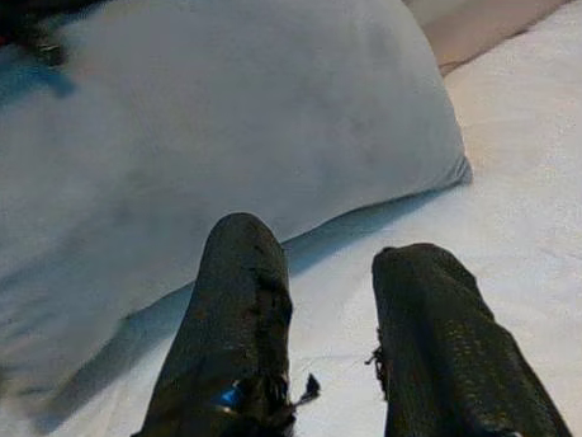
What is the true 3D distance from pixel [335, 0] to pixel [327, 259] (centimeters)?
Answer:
19.9
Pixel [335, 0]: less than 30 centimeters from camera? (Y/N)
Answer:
N
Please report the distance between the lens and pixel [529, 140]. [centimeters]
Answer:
53.1
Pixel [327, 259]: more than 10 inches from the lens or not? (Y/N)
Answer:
Y
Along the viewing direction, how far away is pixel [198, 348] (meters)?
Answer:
0.064
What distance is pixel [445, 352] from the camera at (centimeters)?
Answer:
6.4
